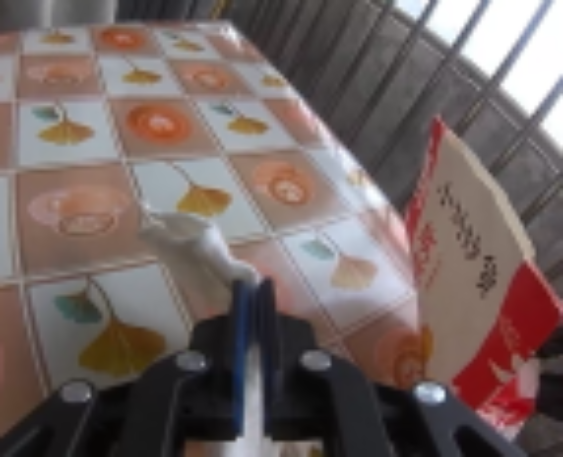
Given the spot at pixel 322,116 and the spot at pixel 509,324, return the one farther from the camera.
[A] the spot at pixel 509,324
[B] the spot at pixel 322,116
B
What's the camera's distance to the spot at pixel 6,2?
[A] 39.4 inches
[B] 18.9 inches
B
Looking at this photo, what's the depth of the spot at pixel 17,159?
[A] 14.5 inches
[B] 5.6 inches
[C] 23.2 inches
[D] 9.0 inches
D
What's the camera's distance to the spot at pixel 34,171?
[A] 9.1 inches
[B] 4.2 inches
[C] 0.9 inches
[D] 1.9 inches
A
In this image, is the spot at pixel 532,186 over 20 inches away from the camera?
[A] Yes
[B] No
A
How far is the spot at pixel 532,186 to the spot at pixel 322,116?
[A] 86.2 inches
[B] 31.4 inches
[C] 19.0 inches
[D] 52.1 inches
B
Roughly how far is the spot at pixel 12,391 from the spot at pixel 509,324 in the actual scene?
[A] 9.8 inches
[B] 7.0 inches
A
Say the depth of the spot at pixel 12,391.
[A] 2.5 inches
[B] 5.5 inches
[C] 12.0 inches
B
